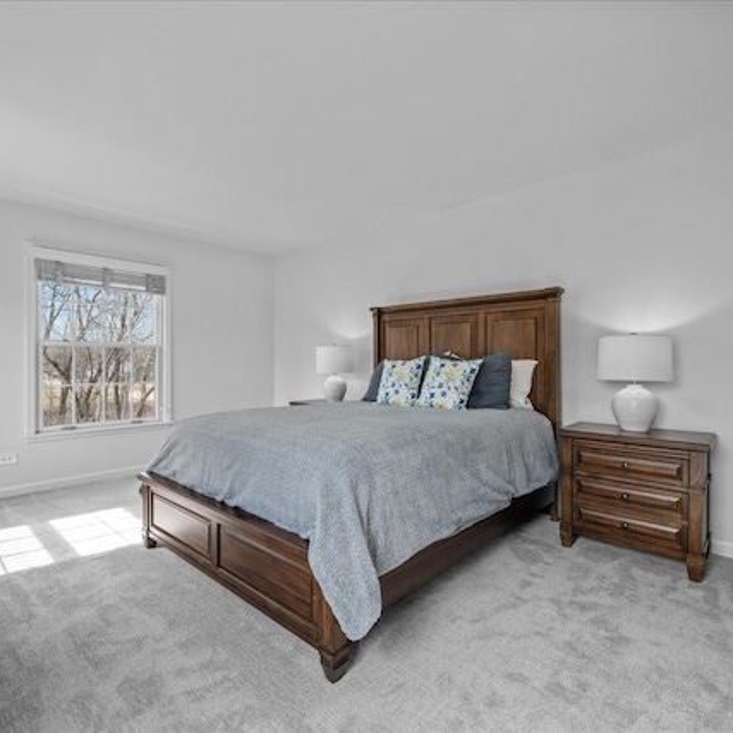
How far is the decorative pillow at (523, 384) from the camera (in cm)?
341.4
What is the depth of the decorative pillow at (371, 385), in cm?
405.1
